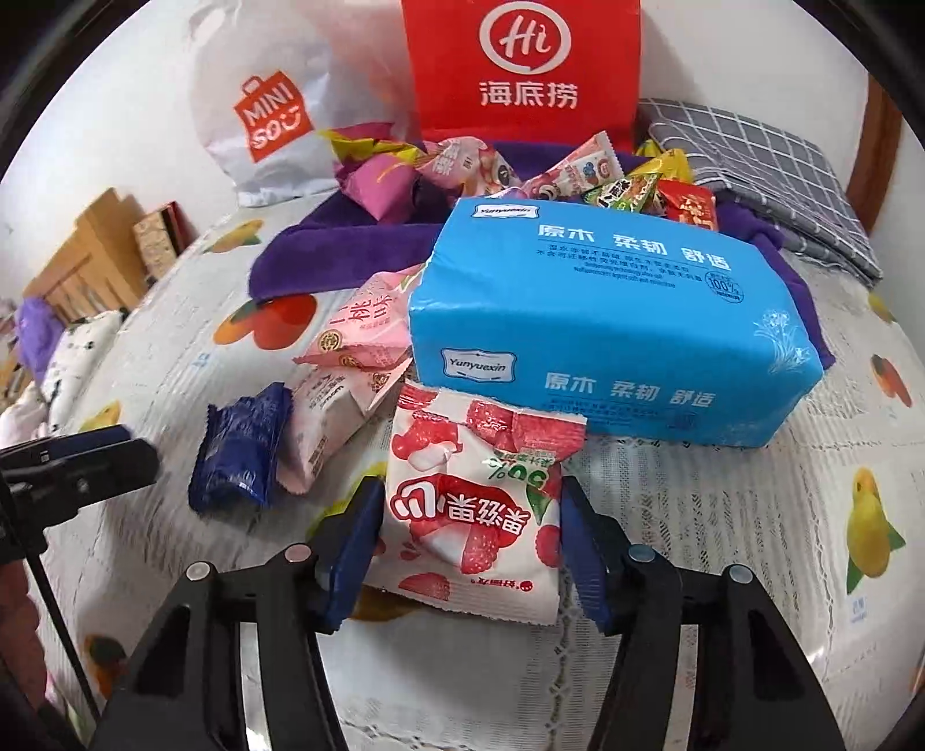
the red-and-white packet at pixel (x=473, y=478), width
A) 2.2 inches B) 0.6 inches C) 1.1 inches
A

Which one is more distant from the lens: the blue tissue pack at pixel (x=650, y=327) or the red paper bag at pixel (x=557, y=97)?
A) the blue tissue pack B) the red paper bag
B

